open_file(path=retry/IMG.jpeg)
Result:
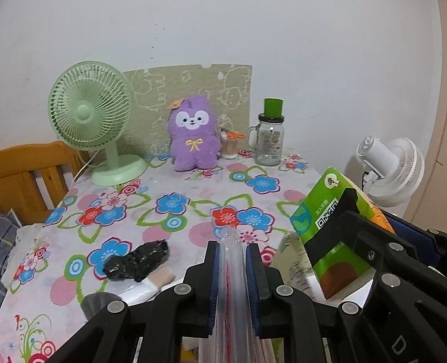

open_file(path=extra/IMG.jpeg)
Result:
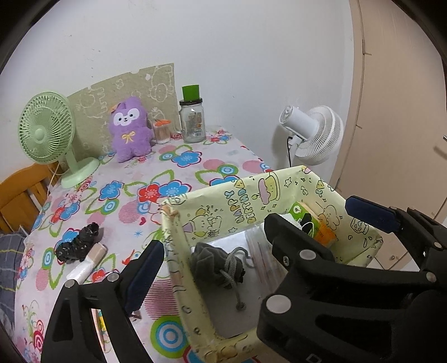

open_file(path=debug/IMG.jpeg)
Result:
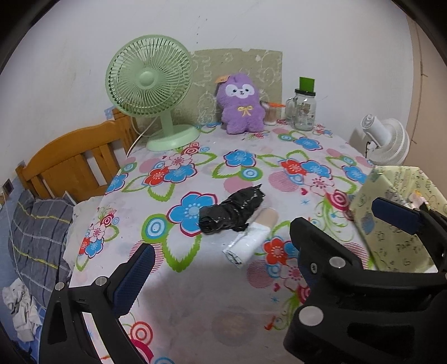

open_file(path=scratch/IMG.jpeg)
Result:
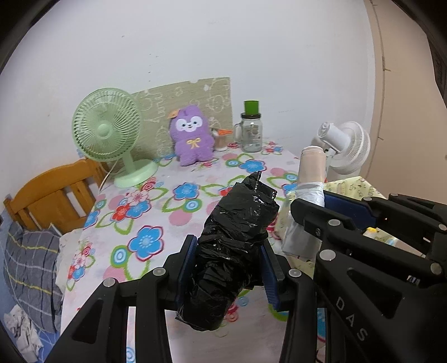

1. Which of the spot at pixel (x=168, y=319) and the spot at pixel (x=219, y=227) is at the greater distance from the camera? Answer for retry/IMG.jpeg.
The spot at pixel (x=219, y=227).
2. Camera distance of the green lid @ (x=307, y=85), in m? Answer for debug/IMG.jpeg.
0.416 m.
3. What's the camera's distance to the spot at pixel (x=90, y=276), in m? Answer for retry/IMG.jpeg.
0.273 m.
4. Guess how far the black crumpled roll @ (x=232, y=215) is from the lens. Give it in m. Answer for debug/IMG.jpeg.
0.216 m.
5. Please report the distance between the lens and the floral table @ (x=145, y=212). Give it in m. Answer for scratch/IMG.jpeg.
0.390 m.
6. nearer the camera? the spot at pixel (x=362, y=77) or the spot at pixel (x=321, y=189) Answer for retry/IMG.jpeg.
The spot at pixel (x=321, y=189).
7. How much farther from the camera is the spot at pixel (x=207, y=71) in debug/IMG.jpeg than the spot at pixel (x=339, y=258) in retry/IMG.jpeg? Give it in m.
0.361 m.
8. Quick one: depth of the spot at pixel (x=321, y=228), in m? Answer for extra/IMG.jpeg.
0.177 m.
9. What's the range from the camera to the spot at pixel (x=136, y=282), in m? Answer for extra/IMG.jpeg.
0.072 m.
